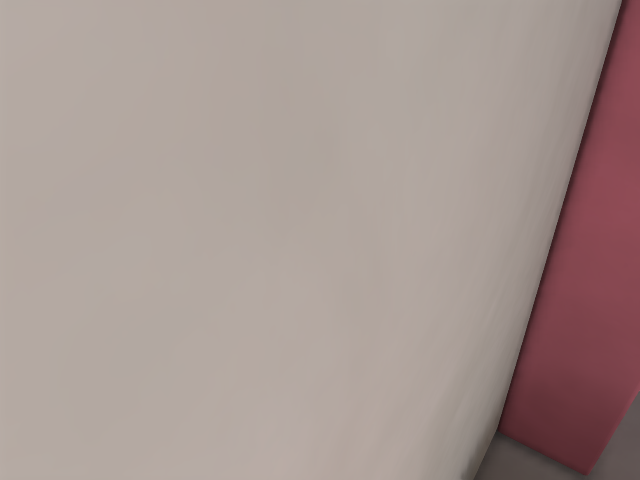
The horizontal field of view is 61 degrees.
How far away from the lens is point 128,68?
0.130 m

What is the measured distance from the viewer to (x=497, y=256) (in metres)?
0.645

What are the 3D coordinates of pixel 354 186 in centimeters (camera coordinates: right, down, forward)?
(1.6, -2.5, 25.5)

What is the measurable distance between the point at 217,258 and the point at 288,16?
0.082m

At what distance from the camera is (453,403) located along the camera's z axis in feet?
2.450

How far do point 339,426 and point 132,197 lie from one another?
0.261m

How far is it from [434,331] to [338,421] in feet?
0.578

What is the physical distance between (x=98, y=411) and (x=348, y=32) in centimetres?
15.7

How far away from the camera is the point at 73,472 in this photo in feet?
0.529

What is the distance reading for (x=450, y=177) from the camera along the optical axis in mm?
379

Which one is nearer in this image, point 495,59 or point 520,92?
point 495,59

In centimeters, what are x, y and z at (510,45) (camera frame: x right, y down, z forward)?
(13.8, -14.1, 39.2)

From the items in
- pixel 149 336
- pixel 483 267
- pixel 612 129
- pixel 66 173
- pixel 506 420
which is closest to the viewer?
pixel 66 173

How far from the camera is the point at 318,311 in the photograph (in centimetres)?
26.9

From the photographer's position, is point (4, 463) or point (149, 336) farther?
point (149, 336)

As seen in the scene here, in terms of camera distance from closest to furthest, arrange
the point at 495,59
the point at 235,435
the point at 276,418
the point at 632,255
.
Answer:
the point at 235,435
the point at 276,418
the point at 495,59
the point at 632,255

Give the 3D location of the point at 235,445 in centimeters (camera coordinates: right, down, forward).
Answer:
(-3.8, 9.2, 24.3)

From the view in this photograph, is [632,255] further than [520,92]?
Yes

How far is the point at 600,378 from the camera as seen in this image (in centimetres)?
127.6

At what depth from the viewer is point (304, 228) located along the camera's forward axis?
0.229 meters

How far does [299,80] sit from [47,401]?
127mm

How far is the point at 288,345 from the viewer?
0.254 meters

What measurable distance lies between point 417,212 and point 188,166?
8.34 inches
